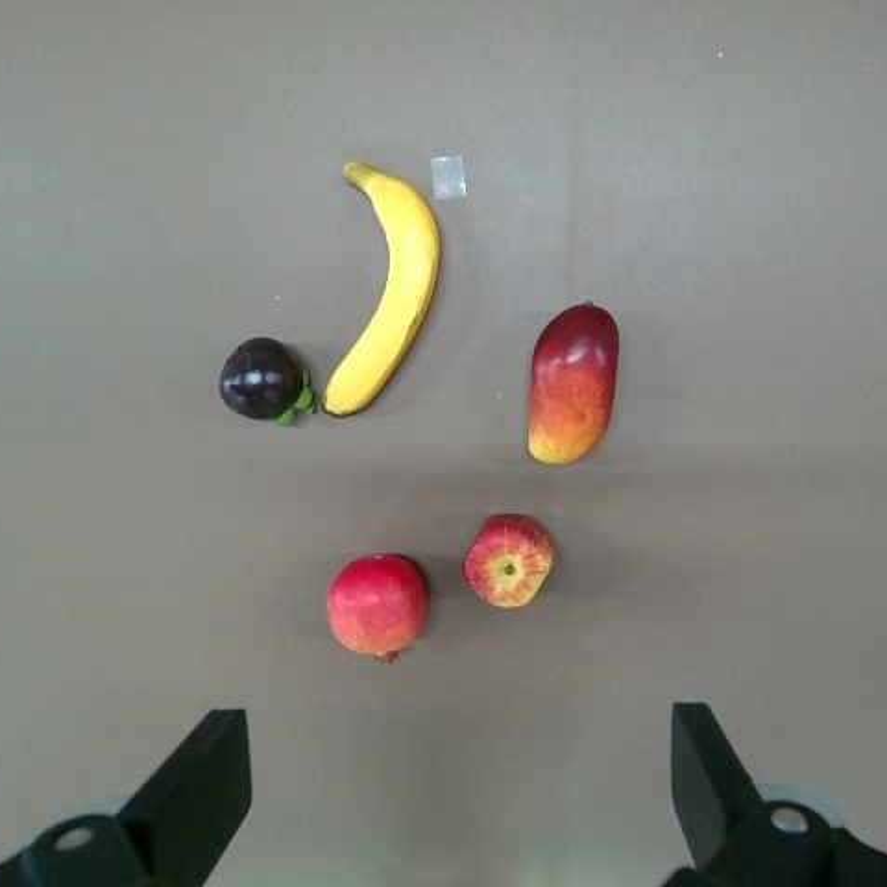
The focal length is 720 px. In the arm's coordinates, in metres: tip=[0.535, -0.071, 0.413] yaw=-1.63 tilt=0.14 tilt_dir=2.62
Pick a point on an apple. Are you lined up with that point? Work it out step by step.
Apple: pixel (510, 555)
Spot straight below the gripper: (528, 425)
Gap right in the picture ≈ -0.013 m
Gap up in the picture ≈ -0.094 m
Picture right, in the arm's axes = (cos(yaw), sin(yaw)) = (cos(-1.63), sin(-1.63)) = (-0.059, -0.998)
Picture up, in the arm's axes = (-sin(yaw), cos(yaw)) = (0.998, -0.059)
Move = gap right × picture right + gap up × picture up = -0.013 × (-0.059, -0.998) + (-0.094) × (0.998, -0.059) = (-0.093, 0.019) m
New position = tip + move = (0.535, -0.071) + (-0.093, 0.019) = (0.442, -0.052) m
Distance to move = √((-0.093)² + 0.019²) = 0.095 m
Lined up (within 0.02 m)? 0.095 ≥ 0.02, so no
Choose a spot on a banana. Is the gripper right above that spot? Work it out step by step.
Banana: pixel (366, 368)
Spot straight below the gripper: (528, 425)
Gap right in the picture ≈ -0.121 m
Gap up in the picture ≈ 0.046 m
Picture right, in the arm's axes = (cos(yaw), sin(yaw)) = (cos(-1.63), sin(-1.63)) = (-0.059, -0.998)
Picture up, in the arm's axes = (-sin(yaw), cos(yaw)) = (0.998, -0.059)
Move = gap right × picture right + gap up × picture up = -0.121 × (-0.059, -0.998) + 0.046 × (0.998, -0.059) = (0.053, 0.118) m
New position = tip + move = (0.535, -0.071) + (0.053, 0.118) = (0.588, 0.047) m
Distance to move = √(0.053² + 0.118²) = 0.129 m
Lined up (within 0.02 m)? 0.129 ≥ 0.02, so no
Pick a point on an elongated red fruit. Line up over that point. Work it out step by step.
Elongated red fruit: pixel (575, 352)
Spot straight below the gripper: (528, 425)
Gap right in the picture ≈ 0.035 m
Gap up in the picture ≈ 0.057 m
Picture right, in the arm's axes = (cos(yaw), sin(yaw)) = (cos(-1.63), sin(-1.63)) = (-0.059, -0.998)
Picture up, in the arm's axes = (-sin(yaw), cos(yaw)) = (0.998, -0.059)
Move = gap right × picture right + gap up × picture up = 0.035 × (-0.059, -0.998) + 0.057 × (0.998, -0.059) = (0.055, -0.038) m
New position = tip + move = (0.535, -0.071) + (0.055, -0.038) = (0.590, -0.109) m
Distance to move = √(0.055² + (-0.038)²) = 0.067 m
Lined up before the move (within 0.02 m)? 0.067 ≥ 0.02, so no
